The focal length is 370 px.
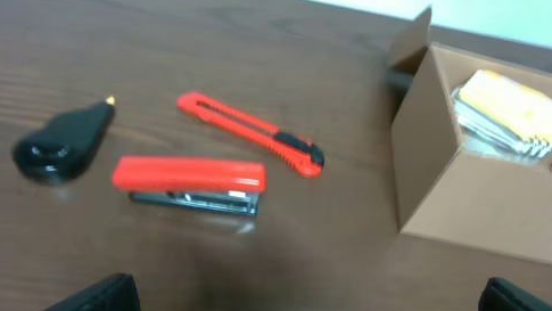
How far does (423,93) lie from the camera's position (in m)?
0.303

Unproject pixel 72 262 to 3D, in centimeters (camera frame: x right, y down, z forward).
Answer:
(-12.7, 6.7, 24.0)

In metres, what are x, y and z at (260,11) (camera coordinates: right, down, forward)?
(-0.021, -0.198, 0.520)

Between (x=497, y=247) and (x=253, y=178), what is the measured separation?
20.9 centimetres

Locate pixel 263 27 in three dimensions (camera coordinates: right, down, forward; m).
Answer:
(-0.015, -0.165, 0.488)

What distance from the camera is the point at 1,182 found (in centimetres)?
27.3

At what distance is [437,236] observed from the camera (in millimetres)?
287

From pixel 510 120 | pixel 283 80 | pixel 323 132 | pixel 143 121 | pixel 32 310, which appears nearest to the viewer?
pixel 32 310

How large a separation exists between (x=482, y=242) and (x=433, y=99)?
122 millimetres

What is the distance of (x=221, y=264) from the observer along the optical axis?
253 millimetres

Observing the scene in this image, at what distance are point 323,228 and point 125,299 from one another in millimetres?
206

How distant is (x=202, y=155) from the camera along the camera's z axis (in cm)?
31.9

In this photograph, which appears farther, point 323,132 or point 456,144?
point 323,132

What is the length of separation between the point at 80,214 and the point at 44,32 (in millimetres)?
242

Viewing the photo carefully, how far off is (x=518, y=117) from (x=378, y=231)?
138 mm

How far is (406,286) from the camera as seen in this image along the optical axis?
0.260m

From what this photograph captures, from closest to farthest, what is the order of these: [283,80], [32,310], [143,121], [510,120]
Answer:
[32,310] → [510,120] → [143,121] → [283,80]

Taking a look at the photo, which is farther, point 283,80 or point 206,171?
point 283,80

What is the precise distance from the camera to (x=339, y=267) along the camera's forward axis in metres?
0.264

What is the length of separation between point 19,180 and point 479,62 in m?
0.380

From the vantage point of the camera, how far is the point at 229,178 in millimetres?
256

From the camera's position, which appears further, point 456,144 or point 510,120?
point 510,120

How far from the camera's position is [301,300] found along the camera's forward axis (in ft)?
0.797
